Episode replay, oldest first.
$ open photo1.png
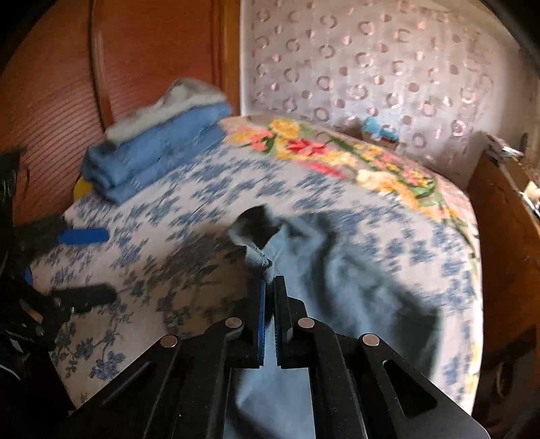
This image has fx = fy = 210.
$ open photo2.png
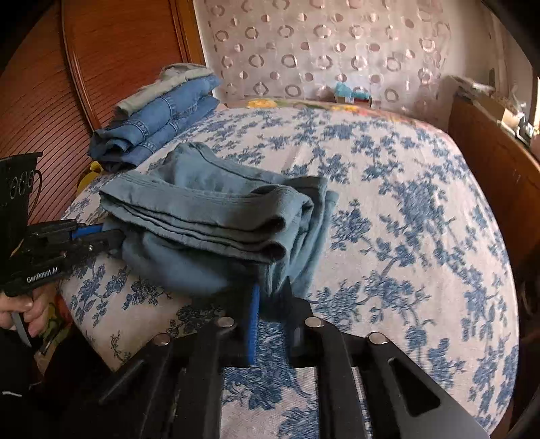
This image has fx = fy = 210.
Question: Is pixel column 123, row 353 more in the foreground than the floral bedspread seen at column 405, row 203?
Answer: yes

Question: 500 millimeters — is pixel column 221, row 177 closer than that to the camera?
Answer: yes

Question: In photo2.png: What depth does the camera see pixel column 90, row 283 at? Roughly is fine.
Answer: about 171 millimeters

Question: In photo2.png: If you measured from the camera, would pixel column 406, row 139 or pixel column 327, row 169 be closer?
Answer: pixel column 327, row 169

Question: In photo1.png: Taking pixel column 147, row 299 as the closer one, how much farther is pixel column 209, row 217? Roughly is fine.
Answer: about 78 millimeters

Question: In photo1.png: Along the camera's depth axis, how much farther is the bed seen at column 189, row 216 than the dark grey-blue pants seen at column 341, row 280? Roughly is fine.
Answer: about 63 millimeters

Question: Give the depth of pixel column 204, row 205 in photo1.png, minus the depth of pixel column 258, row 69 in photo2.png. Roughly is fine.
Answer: -1274 millimeters

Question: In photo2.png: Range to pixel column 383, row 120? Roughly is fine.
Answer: about 305 millimeters

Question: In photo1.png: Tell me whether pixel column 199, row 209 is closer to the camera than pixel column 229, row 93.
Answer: yes

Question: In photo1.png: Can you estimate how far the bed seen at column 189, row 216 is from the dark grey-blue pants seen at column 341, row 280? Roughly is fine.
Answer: about 187 millimeters

